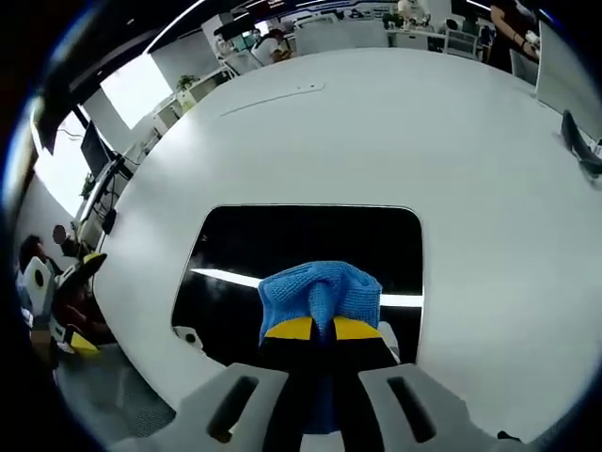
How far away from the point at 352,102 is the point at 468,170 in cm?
22.5

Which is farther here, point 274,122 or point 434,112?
point 274,122

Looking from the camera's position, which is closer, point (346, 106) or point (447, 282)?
point (447, 282)

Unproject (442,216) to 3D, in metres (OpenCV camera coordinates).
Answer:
(0.117, -0.012, 0.148)

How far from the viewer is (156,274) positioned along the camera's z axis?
0.208 meters

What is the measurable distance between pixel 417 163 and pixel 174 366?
0.348 m

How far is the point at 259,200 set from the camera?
213mm

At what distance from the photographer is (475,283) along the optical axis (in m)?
0.112

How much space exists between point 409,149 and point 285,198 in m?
0.154

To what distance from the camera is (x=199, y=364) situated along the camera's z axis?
136 mm

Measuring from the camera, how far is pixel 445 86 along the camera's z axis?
11.06 inches

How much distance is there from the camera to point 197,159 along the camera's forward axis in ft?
1.082

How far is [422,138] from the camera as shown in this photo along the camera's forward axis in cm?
20.1

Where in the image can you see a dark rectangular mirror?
(311, 247)

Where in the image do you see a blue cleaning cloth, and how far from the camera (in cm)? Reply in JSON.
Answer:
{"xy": [318, 293], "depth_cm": 10.7}

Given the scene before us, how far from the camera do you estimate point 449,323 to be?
0.106m

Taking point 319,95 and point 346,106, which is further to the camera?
point 319,95

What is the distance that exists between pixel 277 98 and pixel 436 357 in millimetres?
515

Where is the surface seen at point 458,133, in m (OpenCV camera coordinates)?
(0.206, -0.134, 0.194)
